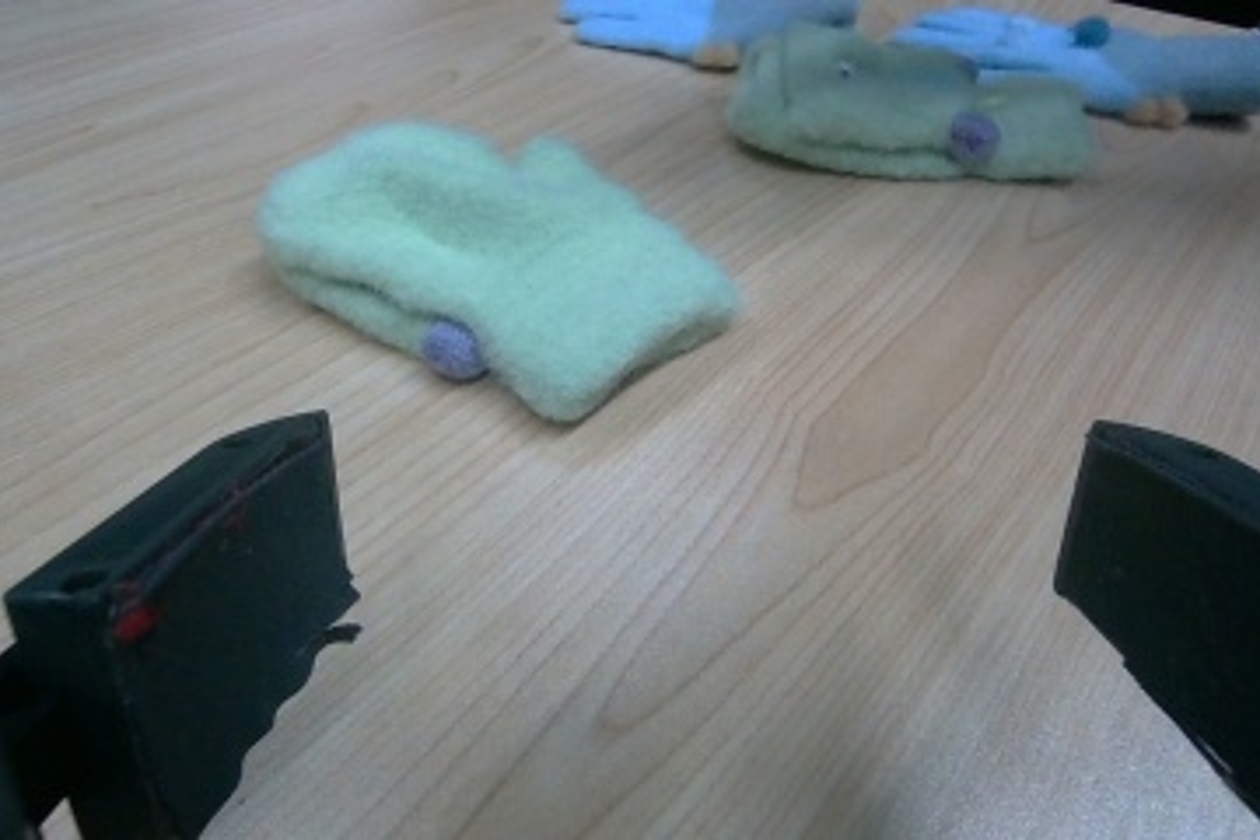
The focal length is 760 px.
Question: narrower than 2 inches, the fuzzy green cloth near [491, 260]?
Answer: No.

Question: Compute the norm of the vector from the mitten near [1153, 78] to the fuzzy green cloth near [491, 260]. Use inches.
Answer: 10.1 inches.

